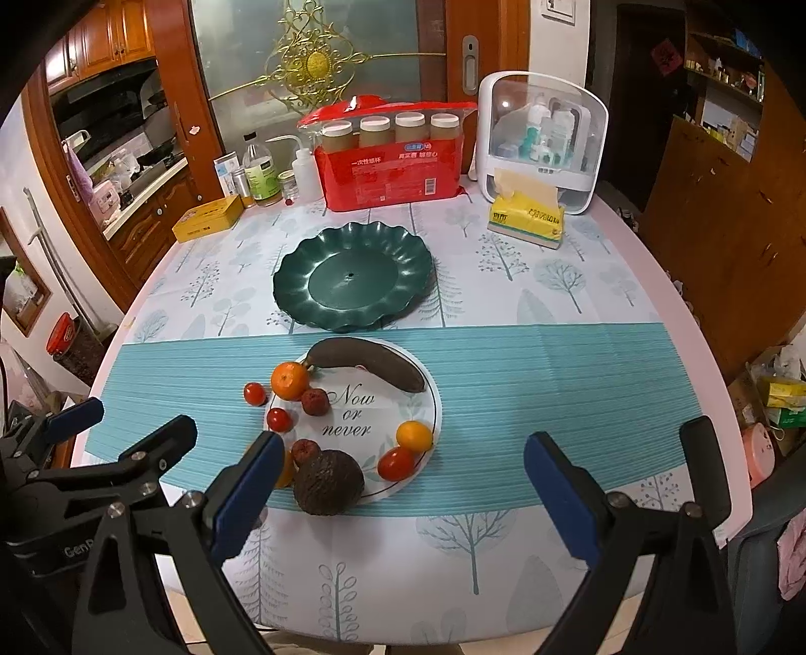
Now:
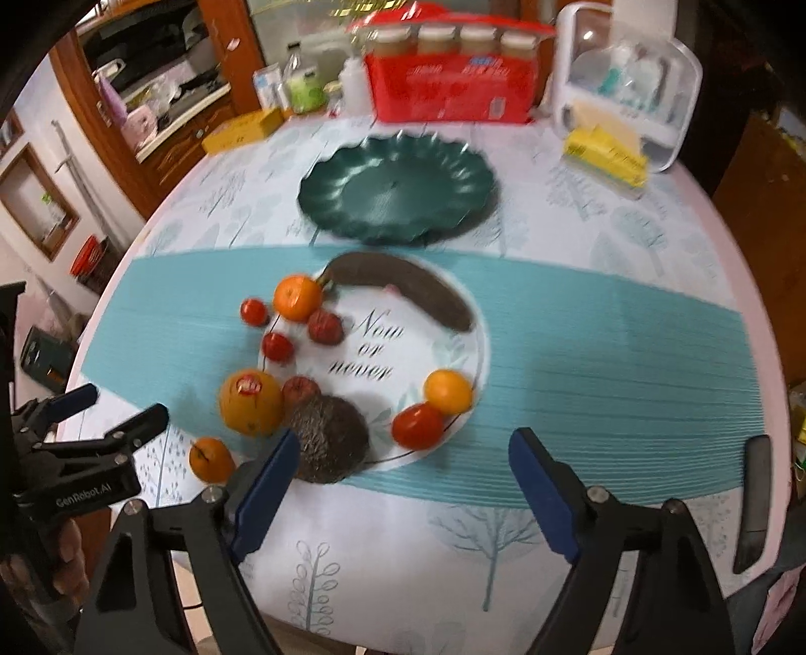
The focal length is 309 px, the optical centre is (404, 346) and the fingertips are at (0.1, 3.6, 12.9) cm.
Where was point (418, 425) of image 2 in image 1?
[397, 463]
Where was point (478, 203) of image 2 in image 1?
[420, 286]
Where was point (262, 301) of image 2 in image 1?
[260, 384]
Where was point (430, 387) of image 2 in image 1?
[400, 435]
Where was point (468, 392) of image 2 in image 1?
[429, 435]
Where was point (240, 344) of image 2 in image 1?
[245, 421]
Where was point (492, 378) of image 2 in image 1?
[447, 422]
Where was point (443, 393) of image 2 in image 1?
[410, 438]
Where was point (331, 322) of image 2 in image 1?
[320, 397]
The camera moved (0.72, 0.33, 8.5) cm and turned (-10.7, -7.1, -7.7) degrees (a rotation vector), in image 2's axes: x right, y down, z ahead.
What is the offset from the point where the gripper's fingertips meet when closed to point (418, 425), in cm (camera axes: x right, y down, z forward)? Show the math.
In image 1: (397, 463)
Lens distortion: too large to triangulate
Depth by eye ≈ 20.0 cm
Right of the camera = (x - centre x) * depth / focal length = (418 - 404) * 20.0 / 309 = 0.9 cm
Down from the camera = (y - centre y) * depth / focal length = (425 - 346) * 20.0 / 309 = 5.1 cm
Offset = (right, down, depth) - fingertips = (0.9, 5.1, 20.0) - (0.1, 3.6, 12.9) = (0.8, 1.5, 7.1) cm
Would the fingertips close on that exact spot? no
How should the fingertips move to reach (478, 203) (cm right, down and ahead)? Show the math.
In image 1: (420, 286)
Lens distortion: too large to triangulate
Depth by eye ≈ 29.6 cm
Right of the camera ≈ 7.8 cm
Down from the camera ≈ -15.2 cm
Offset = (right, down, depth) - fingertips = (7.8, -15.2, 29.6) - (0.1, 3.6, 12.9) = (7.7, -18.8, 16.7) cm
Would the fingertips close on that exact spot? no
